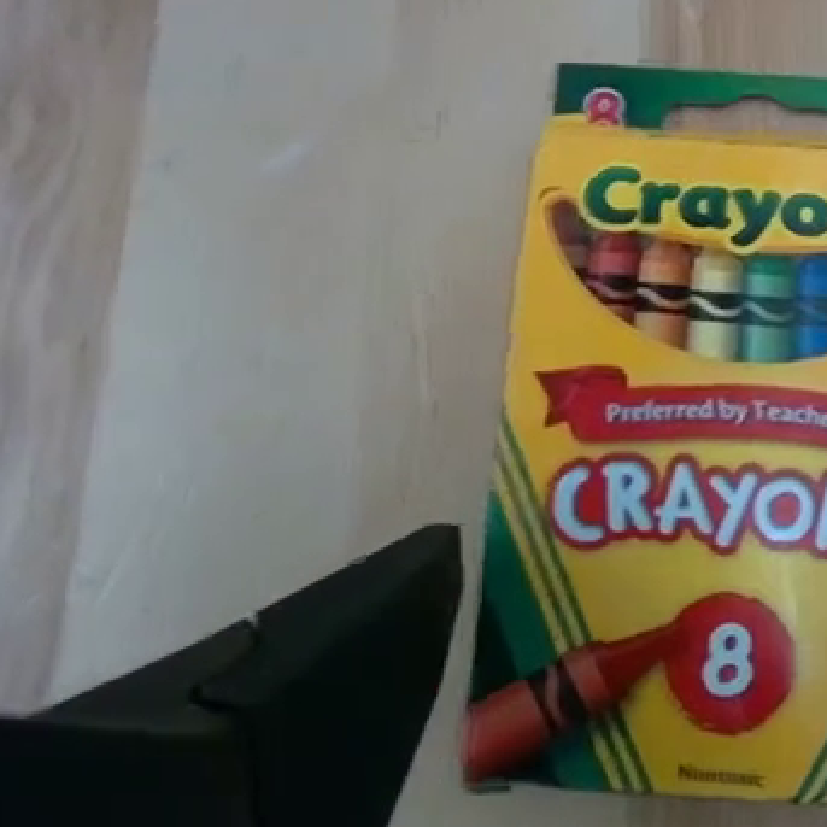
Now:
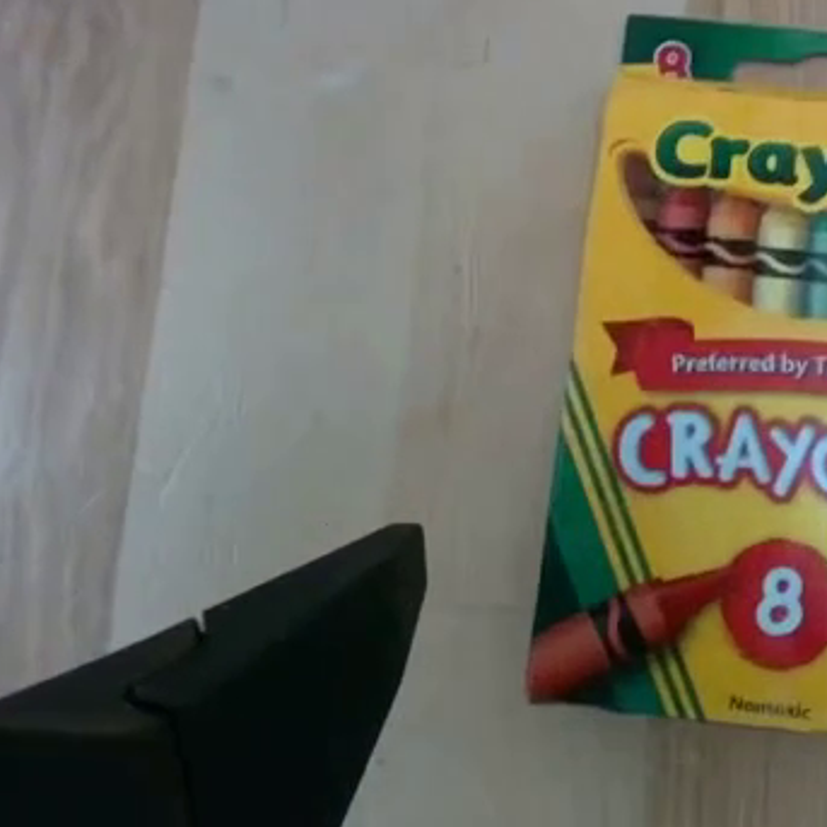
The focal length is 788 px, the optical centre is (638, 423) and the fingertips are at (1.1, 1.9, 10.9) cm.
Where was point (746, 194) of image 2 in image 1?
[677, 238]
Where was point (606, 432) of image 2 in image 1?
[540, 487]
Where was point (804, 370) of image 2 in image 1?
[743, 415]
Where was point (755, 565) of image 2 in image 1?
[700, 622]
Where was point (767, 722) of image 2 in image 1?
[719, 792]
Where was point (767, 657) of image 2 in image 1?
[716, 720]
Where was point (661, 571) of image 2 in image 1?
[601, 632]
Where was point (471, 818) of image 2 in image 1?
out of view
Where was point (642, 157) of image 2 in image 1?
[571, 205]
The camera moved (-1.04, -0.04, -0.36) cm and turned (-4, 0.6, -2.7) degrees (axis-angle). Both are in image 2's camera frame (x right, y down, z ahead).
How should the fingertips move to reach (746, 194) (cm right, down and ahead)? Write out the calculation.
Same point in image 1: (677, 238)
Lens distortion: small
Corrected for the turn = (677, 238) rotated by (4, -0.6, 2.7) degrees = (680, 181)
Parallax in x = 680 - 746 = -66 px
Pixels from centre = 680 - 638 = 42 px
Depth = (focal length · move right - pixels from centre · move ahead) / parallax = (788 · (-1.04) - 42 · (-0.36)) / (-66) = (-819.52 - (-15.12)) / (-66) = -804.4 / (-66) = 12.2 cm
Right of the camera = (x - centre x) · depth / focal length = (746 - 638) · 12.2 / 788 = 1.7 cm
Down from the camera = (y - centre y) · depth / focal length = (194 - 423) · 12.2 / 788 = -3.5 cm
Offset = (right, down, depth) - fingertips = (1.7, -3.5, 12.2) - (1.1, 1.9, 10.9) = (0.6, -5.4, 1.3) cm
Between the fingers? no
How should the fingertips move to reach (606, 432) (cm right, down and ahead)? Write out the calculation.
Same point in image 1: (540, 487)
Lens distortion: small
Corrected for the turn = (540, 487) rotated by (4, -0.6, 2.7) degrees = (530, 427)
Parallax in x = 530 - 606 = -76 px
Pixels from centre = 530 - 638 = -108 px
Depth = (focal length · move right - pixels from centre · move ahead) / parallax = (788 · (-1.04) - (-108) · (-0.36)) / (-76) = (-819.52 - 38.88) / (-76) = -858.4 / (-76) = 11.3 cm
Right of the camera = (x - centre x) · depth / focal length = (606 - 638) · 11.3 / 788 = -0.5 cm
Down from the camera = (y - centre y) · depth / focal length = (432 - 423) · 11.3 / 788 = 0.1 cm
Offset = (right, down, depth) - fingertips = (-0.5, 0.1, 11.3) - (1.1, 1.9, 10.9) = (-1.6, -1.8, 0.4) cm
Between the fingers? maybe
